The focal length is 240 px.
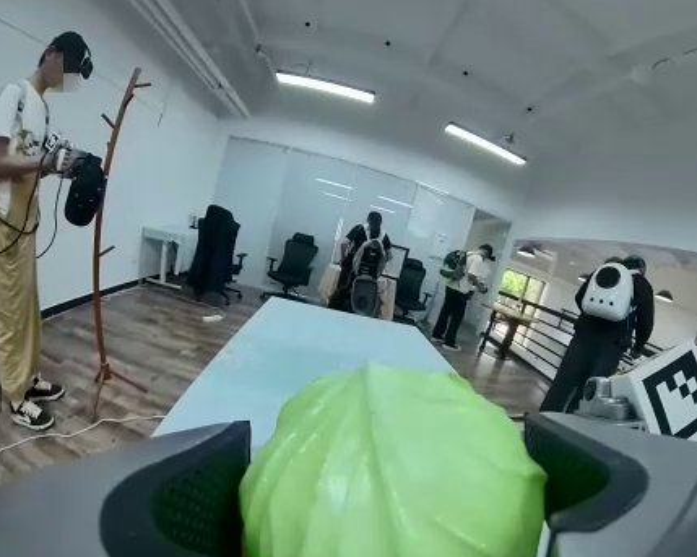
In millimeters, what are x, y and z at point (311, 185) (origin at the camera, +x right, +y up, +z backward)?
(-625, 1511, -3963)

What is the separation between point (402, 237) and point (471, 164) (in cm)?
189.3

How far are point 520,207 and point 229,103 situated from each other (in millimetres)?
5290

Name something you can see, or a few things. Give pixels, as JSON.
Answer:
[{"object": "cabbage", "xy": [395, 530]}]

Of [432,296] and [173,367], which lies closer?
[173,367]

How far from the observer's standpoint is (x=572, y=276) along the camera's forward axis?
3137 mm

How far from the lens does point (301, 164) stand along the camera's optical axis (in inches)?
154.02

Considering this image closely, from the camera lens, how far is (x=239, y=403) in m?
0.459

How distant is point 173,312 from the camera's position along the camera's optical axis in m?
2.362

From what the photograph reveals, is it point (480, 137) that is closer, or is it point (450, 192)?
point (480, 137)

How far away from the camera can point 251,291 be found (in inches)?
148.67

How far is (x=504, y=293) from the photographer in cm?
399.8

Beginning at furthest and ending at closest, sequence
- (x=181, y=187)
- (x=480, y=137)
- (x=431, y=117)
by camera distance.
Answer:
(x=431, y=117) > (x=181, y=187) > (x=480, y=137)

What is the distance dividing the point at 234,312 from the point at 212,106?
120.64 inches

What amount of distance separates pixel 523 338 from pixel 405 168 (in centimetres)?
368.4

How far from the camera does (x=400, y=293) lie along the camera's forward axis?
156.08 inches

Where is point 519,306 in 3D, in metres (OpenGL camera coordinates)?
(3.111, -0.457, -3.814)

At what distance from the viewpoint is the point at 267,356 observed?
0.672m
